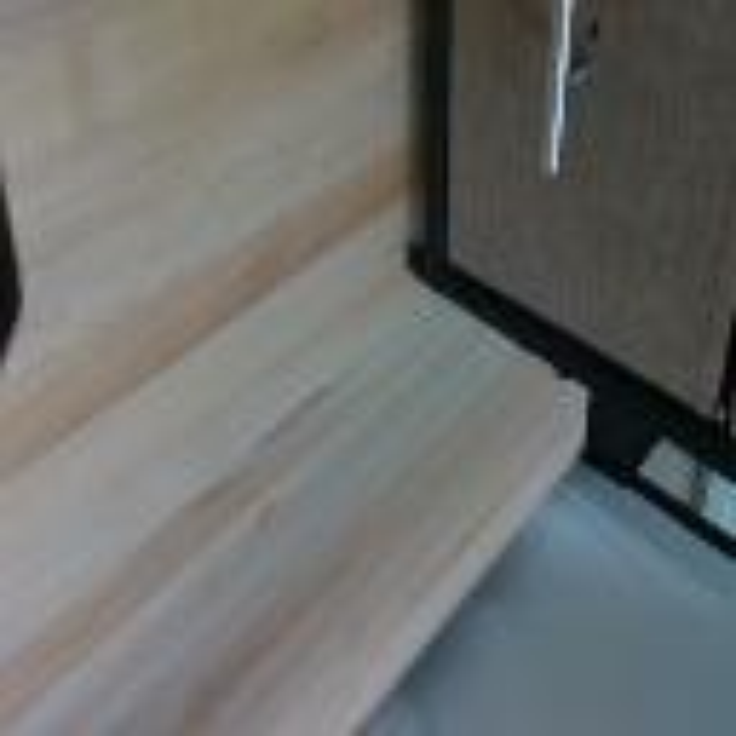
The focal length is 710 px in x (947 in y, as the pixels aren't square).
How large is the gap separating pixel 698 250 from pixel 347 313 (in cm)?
22.9

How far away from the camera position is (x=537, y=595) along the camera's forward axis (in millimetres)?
769

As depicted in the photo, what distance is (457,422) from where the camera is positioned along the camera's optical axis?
2.116ft

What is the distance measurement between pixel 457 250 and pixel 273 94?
6.03 inches

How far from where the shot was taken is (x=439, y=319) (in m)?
0.58

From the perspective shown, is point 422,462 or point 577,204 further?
point 422,462

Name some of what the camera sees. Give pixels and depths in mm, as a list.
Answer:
- silver bar handle [560,89]: 392 mm

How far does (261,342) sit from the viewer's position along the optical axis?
455 millimetres

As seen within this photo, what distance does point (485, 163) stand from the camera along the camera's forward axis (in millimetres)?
454

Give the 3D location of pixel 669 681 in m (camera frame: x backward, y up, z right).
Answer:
(-0.708, -0.233, 0.297)

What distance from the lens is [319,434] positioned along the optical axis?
51.6 cm

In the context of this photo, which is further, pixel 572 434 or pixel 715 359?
pixel 572 434

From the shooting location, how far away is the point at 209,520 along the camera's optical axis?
46.2 centimetres

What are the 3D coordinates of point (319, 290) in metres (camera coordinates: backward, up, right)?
(-0.479, 0.038, -0.034)

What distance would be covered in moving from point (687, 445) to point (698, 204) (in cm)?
10.3

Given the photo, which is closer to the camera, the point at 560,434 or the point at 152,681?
the point at 152,681

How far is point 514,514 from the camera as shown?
77.6cm

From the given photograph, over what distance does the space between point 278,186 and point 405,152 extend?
0.370 feet
